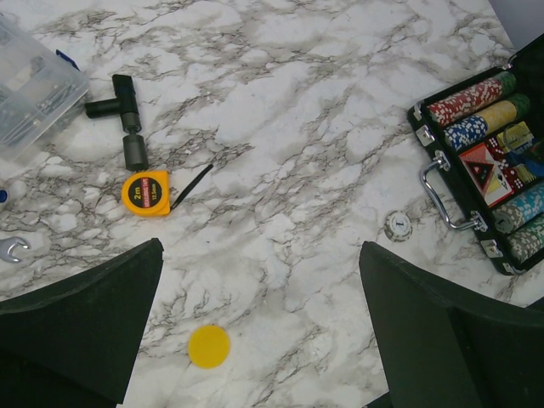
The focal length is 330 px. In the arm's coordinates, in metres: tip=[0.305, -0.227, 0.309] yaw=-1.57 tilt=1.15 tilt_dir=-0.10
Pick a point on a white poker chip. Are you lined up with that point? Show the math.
White poker chip: at (397, 227)
Where the gripper would land, going straight down: (219, 280)
Offset right in the image ≈ 0.251 m
Offset up in the image ≈ 0.078 m
Image right, in the arm's axes = (cos(yaw), sin(yaw)) = (cos(-1.57), sin(-1.57)) = (0.001, -1.000)
Image up, in the arm's axes = (-sin(yaw), cos(yaw)) = (1.000, 0.001)
Move = offset right * image right + offset up * image up = 0.251 * (0.001, -1.000) + 0.078 * (1.000, 0.001) = (0.078, -0.251) m
Target = tip + move = (0.305, -0.227) + (0.078, -0.251) = (0.383, -0.478) m
Length of the move = sqrt(0.078^2 + (-0.251)^2) = 0.263 m
Lined up (within 0.02 m)? 0.263 >= 0.02, so no
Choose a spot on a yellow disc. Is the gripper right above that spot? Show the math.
Yellow disc: at (208, 348)
Where the gripper would land, going straight down: (219, 280)
Offset right in the image ≈ -0.010 m
Offset up in the image ≈ -0.080 m
Image right, in the arm's axes = (cos(yaw), sin(yaw)) = (cos(-1.57), sin(-1.57)) = (0.001, -1.000)
Image up, in the arm's axes = (-sin(yaw), cos(yaw)) = (1.000, 0.001)
Move = offset right * image right + offset up * image up = -0.010 * (0.001, -1.000) + (-0.080) * (1.000, 0.001) = (-0.080, 0.010) m
Target = tip + move = (0.305, -0.227) + (-0.080, 0.010) = (0.225, -0.217) m
Length of the move = sqrt((-0.080)^2 + 0.010^2) = 0.081 m
Lined up (within 0.02 m)? 0.081 >= 0.02, so no
